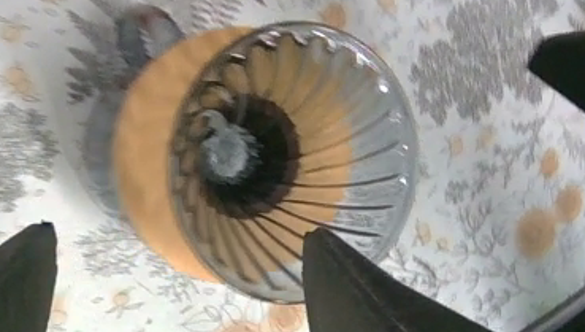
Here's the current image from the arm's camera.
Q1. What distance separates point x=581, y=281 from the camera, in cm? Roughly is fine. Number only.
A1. 59

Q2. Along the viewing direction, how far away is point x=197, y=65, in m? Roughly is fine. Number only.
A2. 0.30

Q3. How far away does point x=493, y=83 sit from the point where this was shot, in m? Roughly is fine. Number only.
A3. 0.53

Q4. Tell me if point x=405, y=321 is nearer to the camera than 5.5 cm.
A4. no

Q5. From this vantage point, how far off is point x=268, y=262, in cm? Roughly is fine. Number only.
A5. 31

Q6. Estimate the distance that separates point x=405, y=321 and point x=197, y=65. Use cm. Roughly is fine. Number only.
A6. 23

